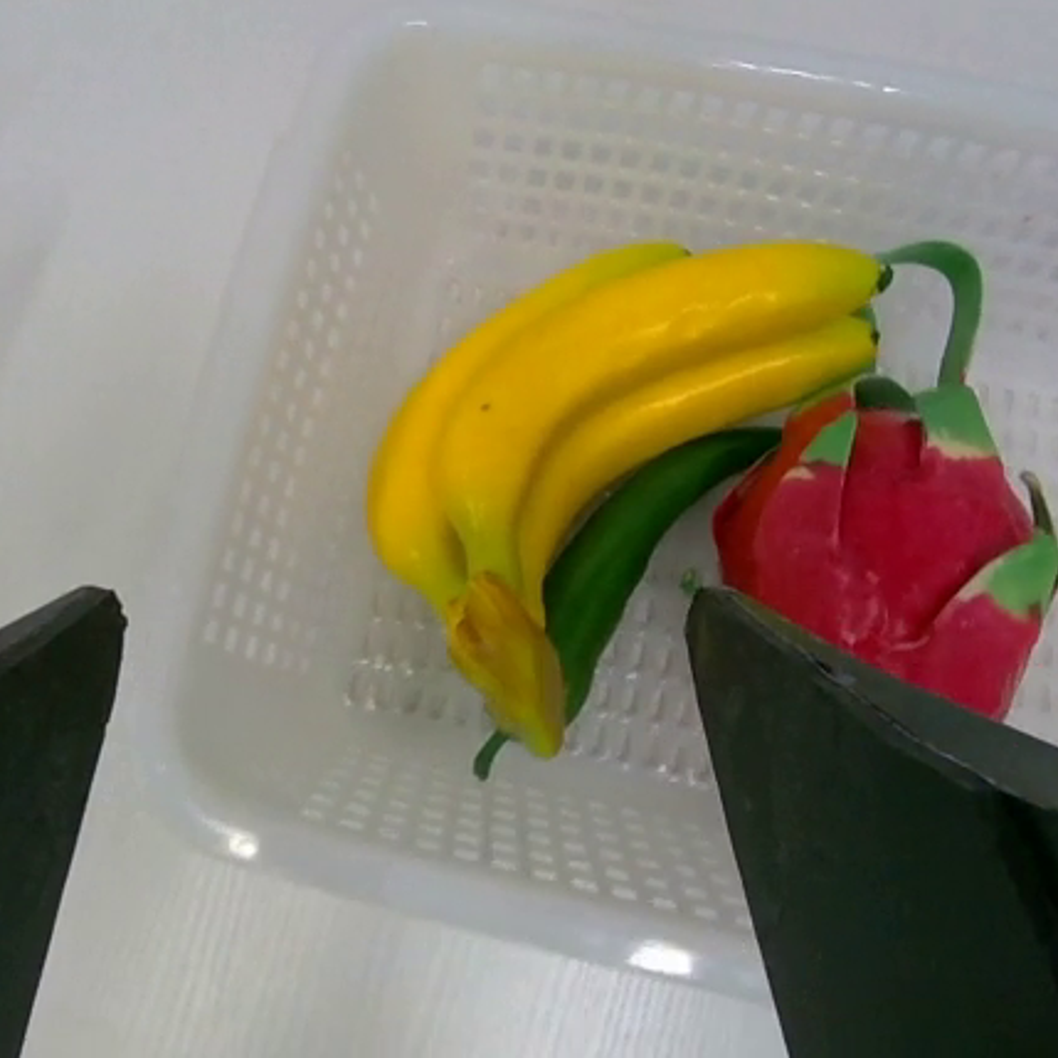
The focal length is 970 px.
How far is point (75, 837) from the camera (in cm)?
13.1
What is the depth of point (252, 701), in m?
0.291
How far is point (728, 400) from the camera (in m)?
0.329
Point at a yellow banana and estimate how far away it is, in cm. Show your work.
Location: (676, 316)
Edges: (452, 524), (775, 245)
Size in the image = sqrt((775 - 452)**2 + (524 - 245)**2) = 427 px
Actual size ~ 13.6 cm
Depth = focal length * actual size / size in the image = 970 * 13.6 / 427 = 30.9 cm
